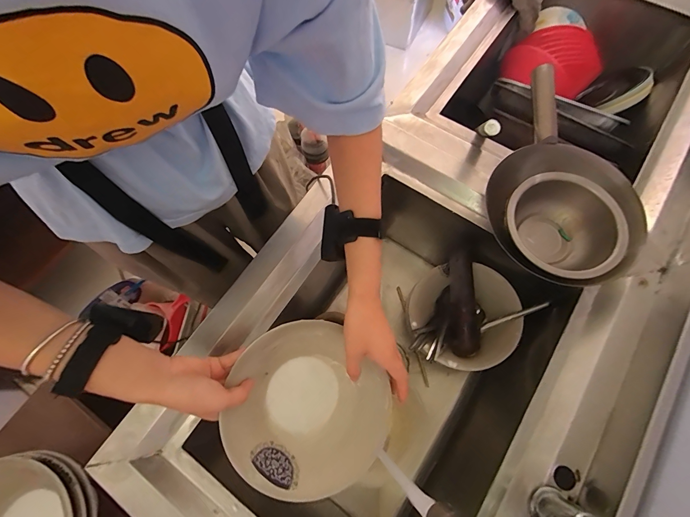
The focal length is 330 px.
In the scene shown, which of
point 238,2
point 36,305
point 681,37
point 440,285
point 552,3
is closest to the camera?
point 238,2

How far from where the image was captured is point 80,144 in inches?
9.98

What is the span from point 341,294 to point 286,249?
28.4cm

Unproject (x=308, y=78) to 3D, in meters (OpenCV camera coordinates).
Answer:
(-0.032, -0.160, 0.292)

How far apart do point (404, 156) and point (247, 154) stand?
0.884 feet

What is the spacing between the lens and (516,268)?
1.999ft

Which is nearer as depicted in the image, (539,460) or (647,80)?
(539,460)

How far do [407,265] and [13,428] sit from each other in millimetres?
815

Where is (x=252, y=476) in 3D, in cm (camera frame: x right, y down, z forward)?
(-10.3, 24.2, 36.5)

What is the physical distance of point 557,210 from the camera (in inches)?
20.67

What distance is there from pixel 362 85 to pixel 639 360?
0.542m

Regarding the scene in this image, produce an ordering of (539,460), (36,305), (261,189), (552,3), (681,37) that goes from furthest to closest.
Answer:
1. (552,3)
2. (681,37)
3. (261,189)
4. (539,460)
5. (36,305)

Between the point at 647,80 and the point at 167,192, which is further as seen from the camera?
the point at 647,80

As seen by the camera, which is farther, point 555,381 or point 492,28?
point 492,28

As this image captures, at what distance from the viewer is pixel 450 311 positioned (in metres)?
0.621

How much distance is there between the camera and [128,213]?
0.441m

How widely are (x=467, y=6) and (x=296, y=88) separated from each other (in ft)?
2.325

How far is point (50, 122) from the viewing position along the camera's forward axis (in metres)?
0.211

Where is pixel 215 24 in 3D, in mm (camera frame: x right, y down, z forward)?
(-83, -149, 210)

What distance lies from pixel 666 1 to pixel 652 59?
111mm

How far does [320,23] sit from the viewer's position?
0.757 feet

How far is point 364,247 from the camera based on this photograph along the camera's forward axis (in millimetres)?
358

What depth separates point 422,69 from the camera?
2.213 ft
